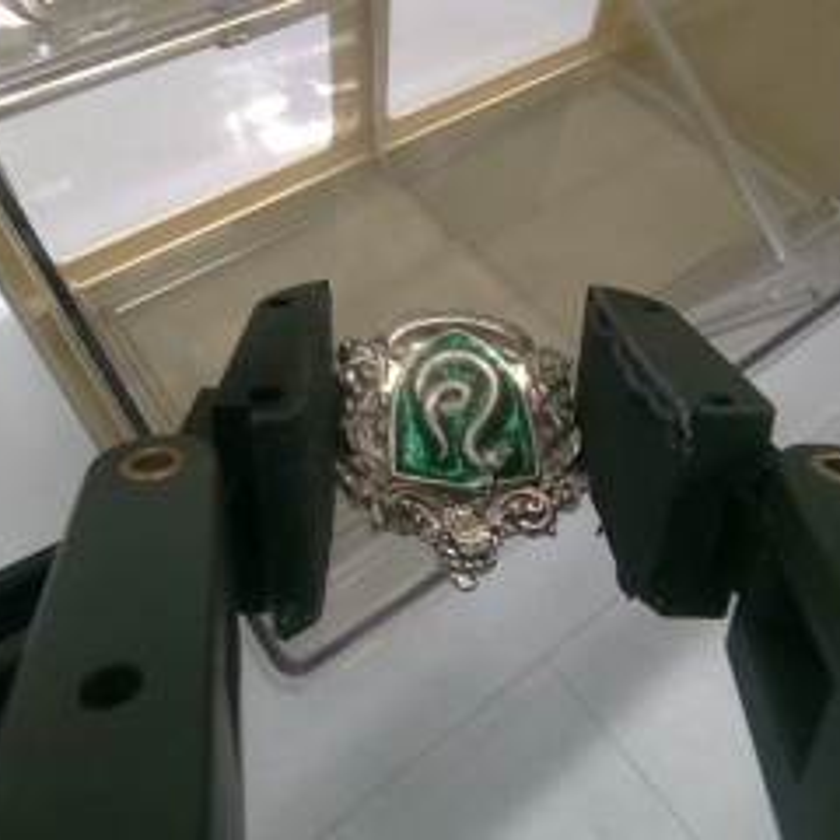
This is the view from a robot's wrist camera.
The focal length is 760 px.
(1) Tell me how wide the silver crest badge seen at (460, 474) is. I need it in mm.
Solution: 30
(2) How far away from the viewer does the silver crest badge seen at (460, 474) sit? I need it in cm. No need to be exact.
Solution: 9
